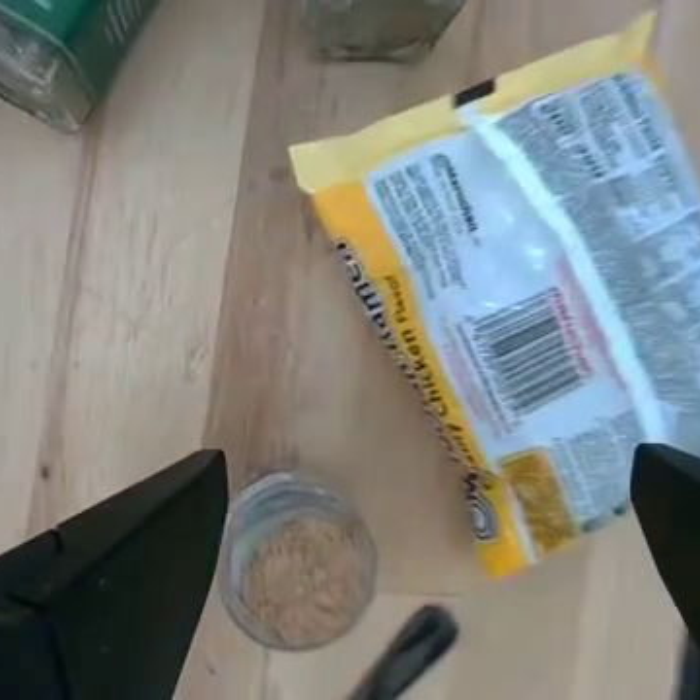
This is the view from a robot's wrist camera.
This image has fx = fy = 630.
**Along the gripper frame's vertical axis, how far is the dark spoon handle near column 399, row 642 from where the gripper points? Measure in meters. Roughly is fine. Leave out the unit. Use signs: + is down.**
0.11

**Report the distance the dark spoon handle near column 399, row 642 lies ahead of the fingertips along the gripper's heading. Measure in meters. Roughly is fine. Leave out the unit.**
0.07

